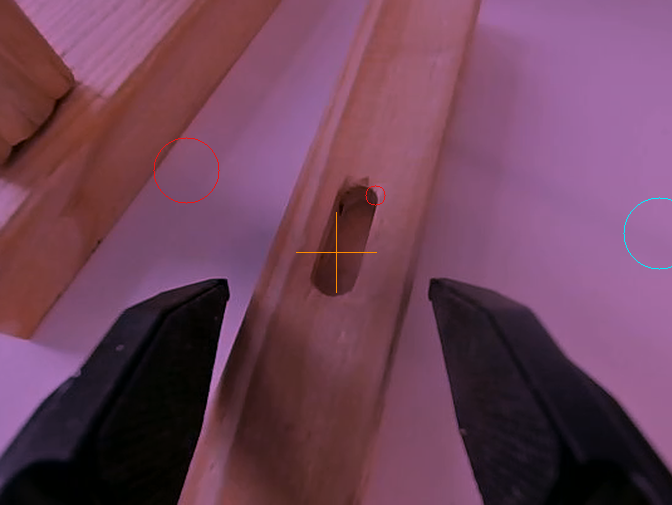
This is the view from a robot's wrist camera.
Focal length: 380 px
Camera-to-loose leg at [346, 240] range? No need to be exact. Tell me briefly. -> The depth is 111 mm.
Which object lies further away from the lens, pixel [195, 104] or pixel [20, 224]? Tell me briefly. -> Pixel [195, 104], it's more distant.
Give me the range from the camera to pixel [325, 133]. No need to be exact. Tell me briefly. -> I'd estimate 118 mm.
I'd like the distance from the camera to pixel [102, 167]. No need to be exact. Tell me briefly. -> Maybe 124 mm.
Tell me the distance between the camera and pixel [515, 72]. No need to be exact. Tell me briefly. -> Pixel [515, 72] sits about 161 mm away.
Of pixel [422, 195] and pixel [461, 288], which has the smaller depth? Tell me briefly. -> Going with pixel [461, 288].
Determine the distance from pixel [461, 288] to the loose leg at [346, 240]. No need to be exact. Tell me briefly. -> That's roughly 38 mm.
